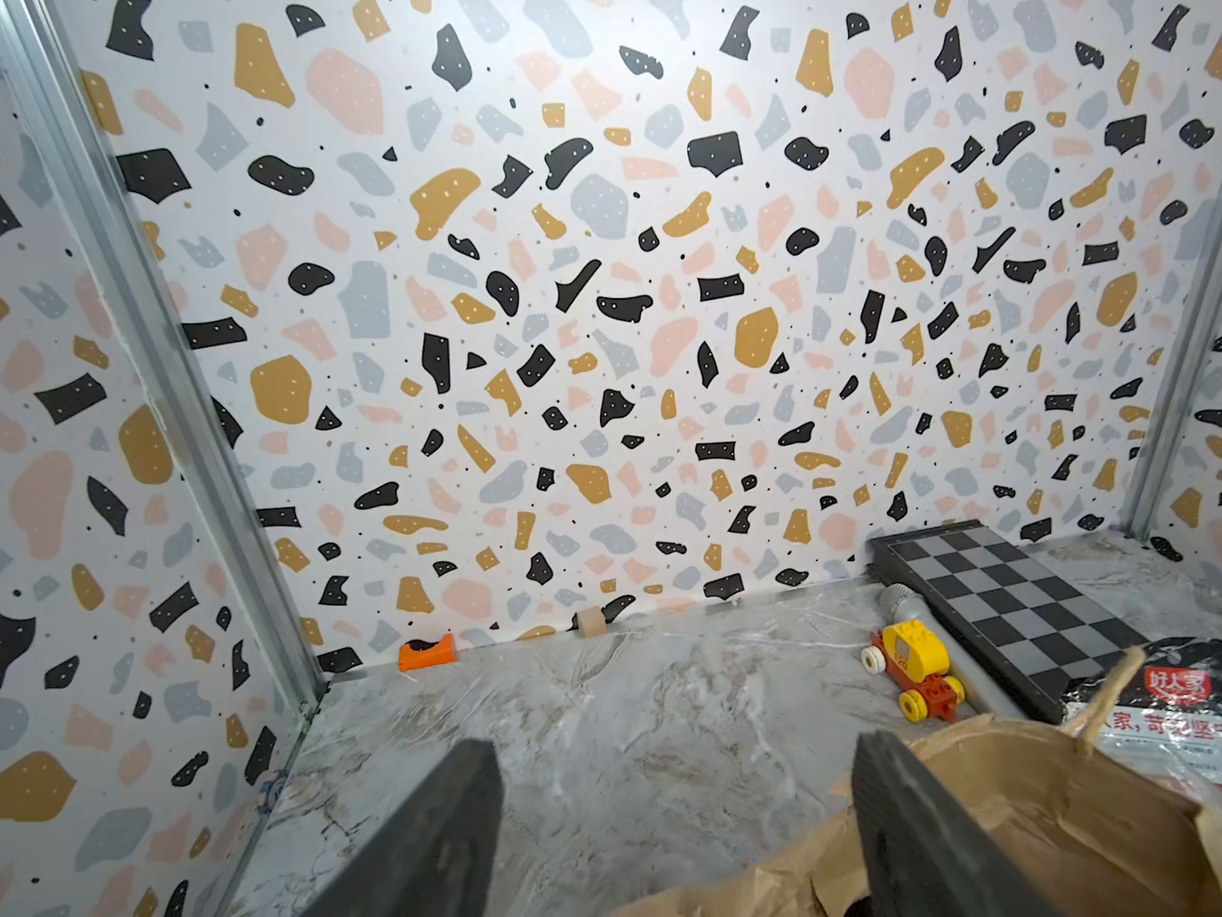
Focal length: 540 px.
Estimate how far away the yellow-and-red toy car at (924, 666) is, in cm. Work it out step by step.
Actual size ~ 6.3 cm
Edge pixels: (900, 687), (946, 648)
Apparent size = sqrt((946 - 900)**2 + (687 - 648)**2) = 60 px
Depth = focal length * actual size / apparent size = 540 * 6.3 / 60 = 56.7 cm
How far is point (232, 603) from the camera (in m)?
0.54
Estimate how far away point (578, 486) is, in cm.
63.7
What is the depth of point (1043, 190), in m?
0.64
